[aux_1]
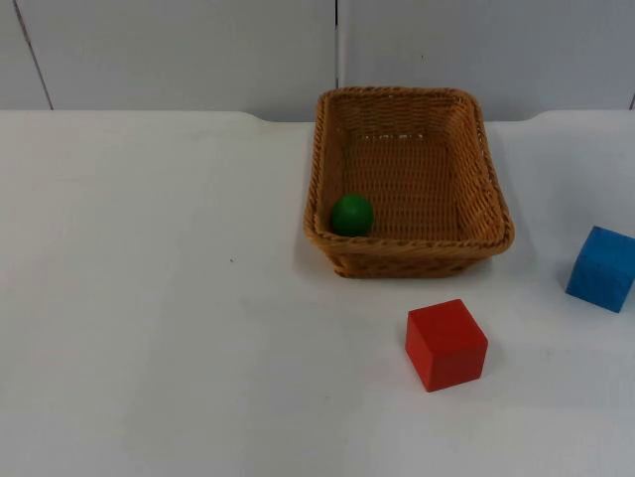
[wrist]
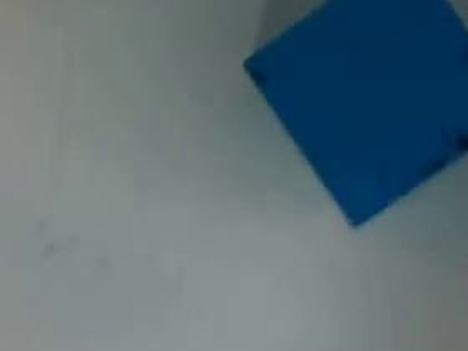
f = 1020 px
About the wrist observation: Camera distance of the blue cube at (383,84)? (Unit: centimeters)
Roughly 25.3 cm
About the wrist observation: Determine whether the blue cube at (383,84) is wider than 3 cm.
Yes
